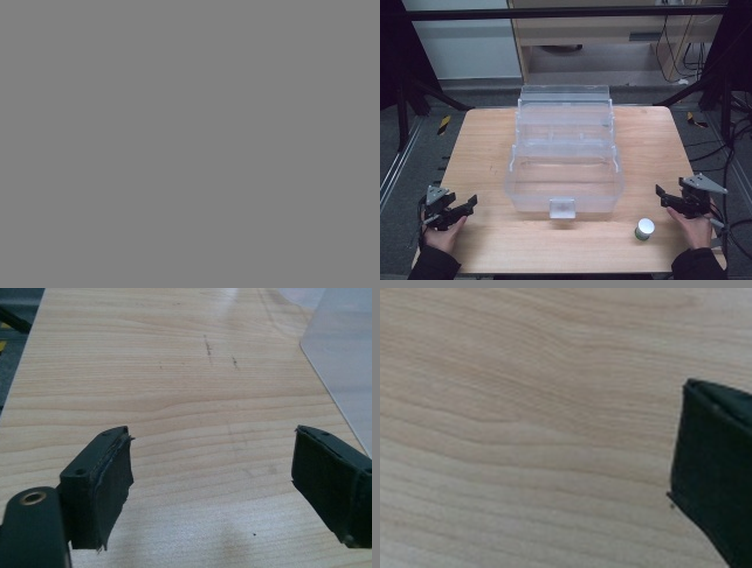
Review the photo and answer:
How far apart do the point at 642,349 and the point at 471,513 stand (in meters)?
0.11

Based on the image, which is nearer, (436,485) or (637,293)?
(436,485)

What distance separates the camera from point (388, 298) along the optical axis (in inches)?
8.87

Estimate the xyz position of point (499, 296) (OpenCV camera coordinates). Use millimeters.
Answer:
(-32, -63, 236)

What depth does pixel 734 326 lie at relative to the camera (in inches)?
9.55

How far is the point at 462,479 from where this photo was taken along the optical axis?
17.4 centimetres

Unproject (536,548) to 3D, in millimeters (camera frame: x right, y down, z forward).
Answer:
(-10, 37, 164)

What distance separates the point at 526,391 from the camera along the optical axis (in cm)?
20.3

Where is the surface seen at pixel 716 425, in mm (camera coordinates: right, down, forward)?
(24, -1, 92)

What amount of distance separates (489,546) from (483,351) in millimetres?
87

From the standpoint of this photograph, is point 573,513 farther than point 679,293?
No

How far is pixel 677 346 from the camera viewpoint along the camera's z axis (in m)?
0.23

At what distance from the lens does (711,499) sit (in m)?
0.10

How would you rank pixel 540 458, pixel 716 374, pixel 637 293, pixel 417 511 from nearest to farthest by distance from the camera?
pixel 417 511 < pixel 540 458 < pixel 716 374 < pixel 637 293

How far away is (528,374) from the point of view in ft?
0.68

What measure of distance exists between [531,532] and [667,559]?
0.138ft

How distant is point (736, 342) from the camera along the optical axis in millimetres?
235

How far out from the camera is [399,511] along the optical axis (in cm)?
16.3

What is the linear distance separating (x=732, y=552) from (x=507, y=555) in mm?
84

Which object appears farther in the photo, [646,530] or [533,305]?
[533,305]

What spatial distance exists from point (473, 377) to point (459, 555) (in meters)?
0.08

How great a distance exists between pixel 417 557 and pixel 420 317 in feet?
0.38

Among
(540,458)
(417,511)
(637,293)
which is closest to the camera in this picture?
(417,511)
